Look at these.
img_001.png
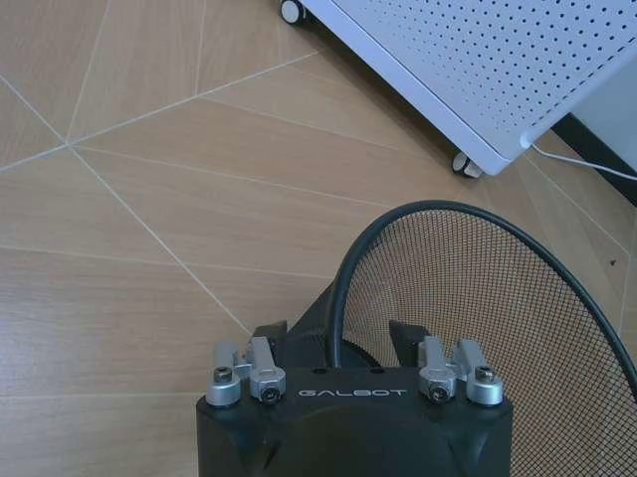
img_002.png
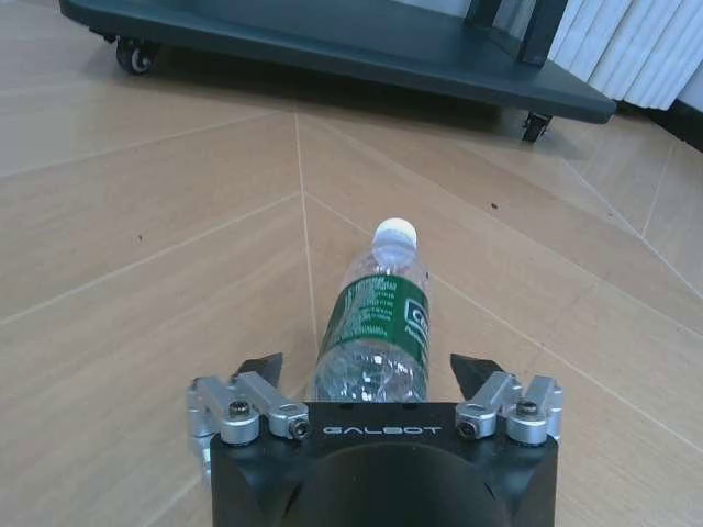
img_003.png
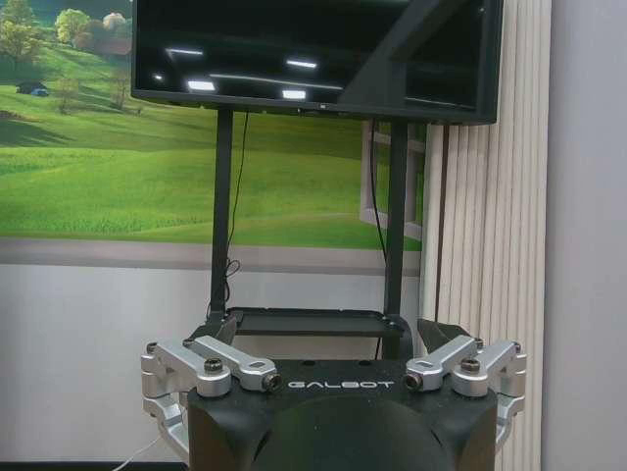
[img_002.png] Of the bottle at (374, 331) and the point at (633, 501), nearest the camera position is the bottle at (374, 331).
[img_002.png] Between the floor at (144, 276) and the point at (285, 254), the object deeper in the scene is the point at (285, 254).
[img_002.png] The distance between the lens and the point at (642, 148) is 78.3 centimetres.
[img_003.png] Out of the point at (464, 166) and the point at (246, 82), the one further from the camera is the point at (464, 166).
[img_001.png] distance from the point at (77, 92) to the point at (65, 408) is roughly 38.5 centimetres
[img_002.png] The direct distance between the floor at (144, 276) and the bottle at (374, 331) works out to 16.6 centimetres.
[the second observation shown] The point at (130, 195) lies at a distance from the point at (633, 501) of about 39.7 centimetres.
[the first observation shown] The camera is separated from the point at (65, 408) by 33.9 centimetres.
